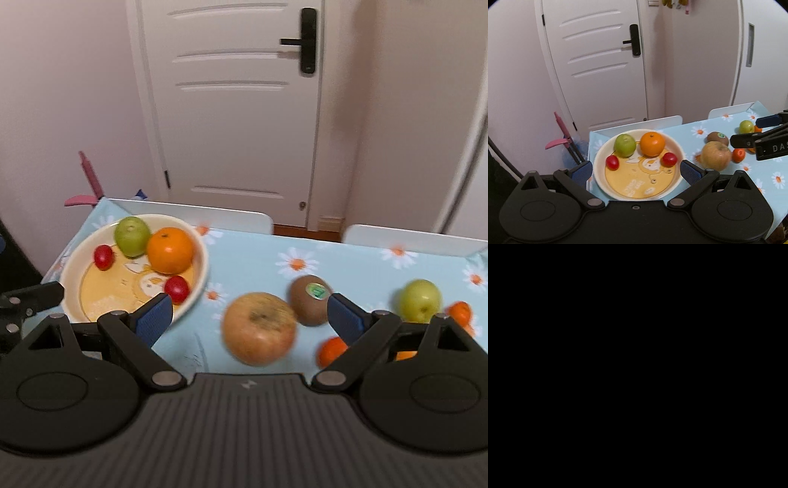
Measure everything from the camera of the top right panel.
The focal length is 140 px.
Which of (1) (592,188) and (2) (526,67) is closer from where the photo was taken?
(1) (592,188)

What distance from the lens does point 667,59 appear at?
107.3 cm

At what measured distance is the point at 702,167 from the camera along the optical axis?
0.987 feet

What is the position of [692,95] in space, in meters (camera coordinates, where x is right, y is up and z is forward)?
(0.362, 0.223, 0.840)

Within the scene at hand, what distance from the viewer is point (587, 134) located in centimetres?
147.0

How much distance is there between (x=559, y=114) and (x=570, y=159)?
51.0 centimetres

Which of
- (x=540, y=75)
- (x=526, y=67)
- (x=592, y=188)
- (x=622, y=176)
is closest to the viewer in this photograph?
(x=592, y=188)

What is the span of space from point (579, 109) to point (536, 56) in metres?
0.66

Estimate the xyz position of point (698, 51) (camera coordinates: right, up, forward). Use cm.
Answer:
(33.8, 43.0, 62.2)

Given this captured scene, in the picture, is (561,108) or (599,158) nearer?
(599,158)

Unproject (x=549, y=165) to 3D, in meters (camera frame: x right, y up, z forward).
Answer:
(-0.609, -0.250, 0.821)

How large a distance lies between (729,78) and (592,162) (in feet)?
1.96

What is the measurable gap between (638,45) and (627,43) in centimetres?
9.7

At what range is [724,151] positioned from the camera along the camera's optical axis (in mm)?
252

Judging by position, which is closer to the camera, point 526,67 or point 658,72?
point 526,67

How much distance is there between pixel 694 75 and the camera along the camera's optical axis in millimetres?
749

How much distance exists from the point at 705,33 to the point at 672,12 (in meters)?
0.40

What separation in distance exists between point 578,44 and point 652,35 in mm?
610

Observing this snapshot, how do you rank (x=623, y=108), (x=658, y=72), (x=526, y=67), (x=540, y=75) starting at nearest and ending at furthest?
1. (x=526, y=67)
2. (x=540, y=75)
3. (x=658, y=72)
4. (x=623, y=108)

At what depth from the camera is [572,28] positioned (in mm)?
805

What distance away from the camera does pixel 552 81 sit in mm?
1023

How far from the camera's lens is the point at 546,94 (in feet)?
3.02

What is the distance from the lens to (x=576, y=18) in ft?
2.49
